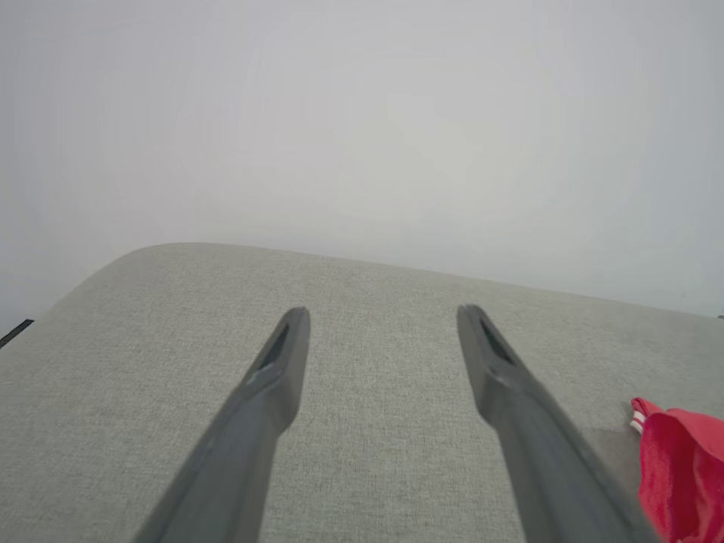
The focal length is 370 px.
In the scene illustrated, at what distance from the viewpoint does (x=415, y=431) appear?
25.3 cm

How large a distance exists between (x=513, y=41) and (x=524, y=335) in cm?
39.4

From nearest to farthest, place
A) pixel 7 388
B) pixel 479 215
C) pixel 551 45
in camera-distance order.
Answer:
pixel 7 388
pixel 551 45
pixel 479 215

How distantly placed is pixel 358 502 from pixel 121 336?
0.239 m

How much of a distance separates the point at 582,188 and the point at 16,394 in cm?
71.3

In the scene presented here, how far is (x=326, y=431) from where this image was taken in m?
0.248

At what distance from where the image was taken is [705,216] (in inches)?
23.28

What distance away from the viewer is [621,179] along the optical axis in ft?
1.852

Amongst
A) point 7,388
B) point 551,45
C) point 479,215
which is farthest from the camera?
point 479,215

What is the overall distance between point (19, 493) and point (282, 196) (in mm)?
470

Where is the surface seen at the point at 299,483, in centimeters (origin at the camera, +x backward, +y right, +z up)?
(-21.9, -3.6, -12.3)

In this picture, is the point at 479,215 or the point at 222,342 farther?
the point at 479,215

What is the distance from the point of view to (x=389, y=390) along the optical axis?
0.281 meters

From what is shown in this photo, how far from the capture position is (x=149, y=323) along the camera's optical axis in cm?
33.6

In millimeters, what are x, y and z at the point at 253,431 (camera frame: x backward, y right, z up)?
(-72, -20, -30)

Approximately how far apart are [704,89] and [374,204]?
20.68 inches

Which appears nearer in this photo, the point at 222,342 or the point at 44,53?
the point at 222,342

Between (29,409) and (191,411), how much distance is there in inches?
4.24

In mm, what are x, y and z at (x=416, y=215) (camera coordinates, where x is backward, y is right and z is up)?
(-609, 90, 95)

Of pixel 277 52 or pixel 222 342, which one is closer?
pixel 222 342

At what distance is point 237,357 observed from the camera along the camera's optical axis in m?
0.301

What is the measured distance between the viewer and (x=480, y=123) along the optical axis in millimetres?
529

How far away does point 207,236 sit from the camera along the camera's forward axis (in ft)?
2.102
